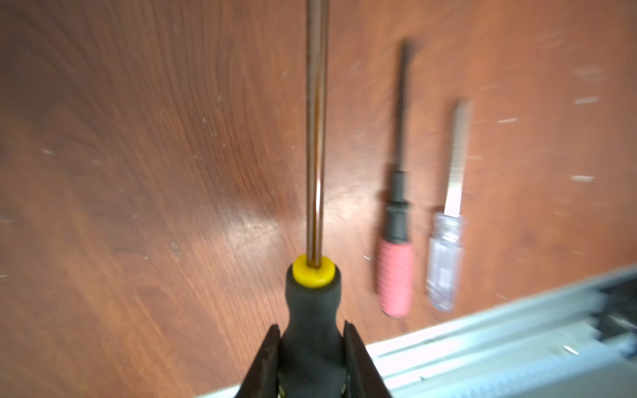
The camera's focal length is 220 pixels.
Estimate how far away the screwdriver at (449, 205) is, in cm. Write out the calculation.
True size ≈ 15.0 cm
Edges: (441, 310), (457, 103)
Size in the image = sqrt((457 - 441)^2 + (310 - 103)^2) = 208 px
Distance from the camera = focal length * true size / size in the image = 220 * 15.0 / 208 = 15.9 cm
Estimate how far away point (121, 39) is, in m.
0.103
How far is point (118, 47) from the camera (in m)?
0.104
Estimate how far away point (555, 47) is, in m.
0.133
